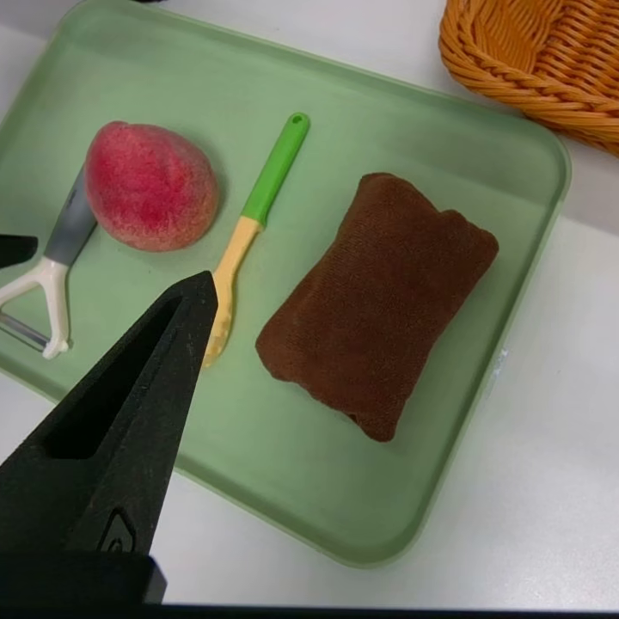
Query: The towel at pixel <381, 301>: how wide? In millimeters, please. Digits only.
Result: 73
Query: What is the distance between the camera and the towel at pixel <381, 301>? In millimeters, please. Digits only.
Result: 266
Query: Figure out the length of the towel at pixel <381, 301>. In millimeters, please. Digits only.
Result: 110
